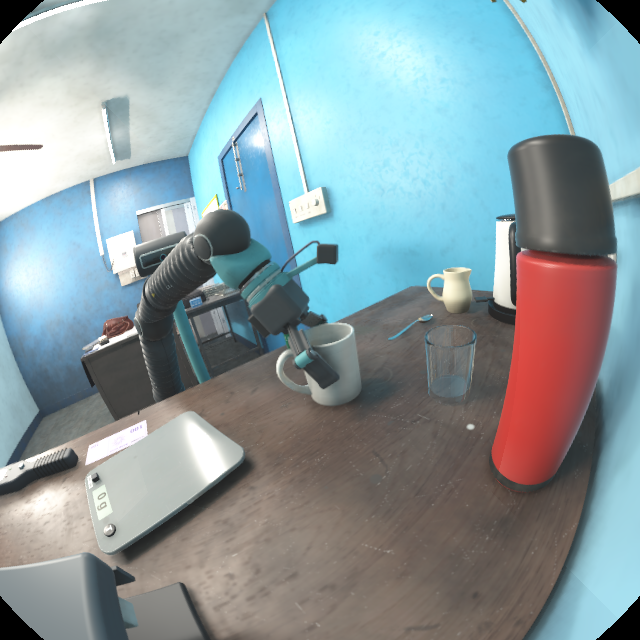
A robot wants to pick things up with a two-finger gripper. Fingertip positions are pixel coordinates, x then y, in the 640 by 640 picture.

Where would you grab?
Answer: [[417, 357], [483, 356]]

